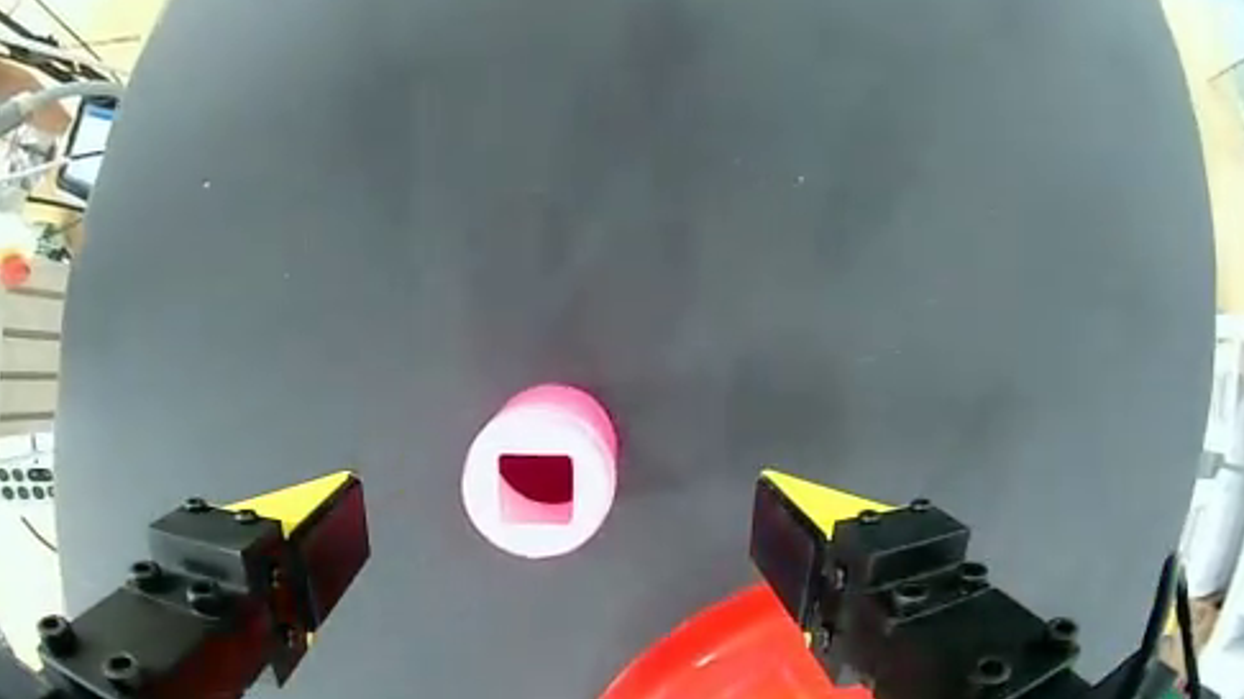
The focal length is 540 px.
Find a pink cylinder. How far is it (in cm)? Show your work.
Location: (538, 477)
Edges: (464, 471), (615, 471)
Size in the image = 615 − 464 = 151 px
Physical size ≈ 3.3 cm
Depth = focal length × physical size ÷ size in the image = 540 × 3.3 ÷ 151 = 11.8 cm
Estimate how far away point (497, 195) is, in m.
0.17
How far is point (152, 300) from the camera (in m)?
0.18
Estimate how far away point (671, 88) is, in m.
0.17
